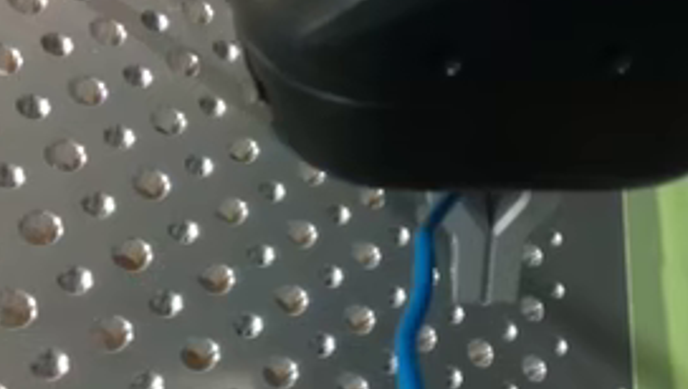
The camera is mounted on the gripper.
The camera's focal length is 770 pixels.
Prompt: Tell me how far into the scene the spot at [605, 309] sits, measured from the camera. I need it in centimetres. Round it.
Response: 25 cm

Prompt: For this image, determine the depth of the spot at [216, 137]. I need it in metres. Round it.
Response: 0.21 m

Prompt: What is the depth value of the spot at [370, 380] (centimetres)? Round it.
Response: 20 cm

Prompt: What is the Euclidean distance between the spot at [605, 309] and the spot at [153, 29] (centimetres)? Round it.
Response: 17 cm

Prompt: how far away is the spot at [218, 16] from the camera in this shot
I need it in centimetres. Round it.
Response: 23 cm

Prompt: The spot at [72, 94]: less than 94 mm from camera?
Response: no

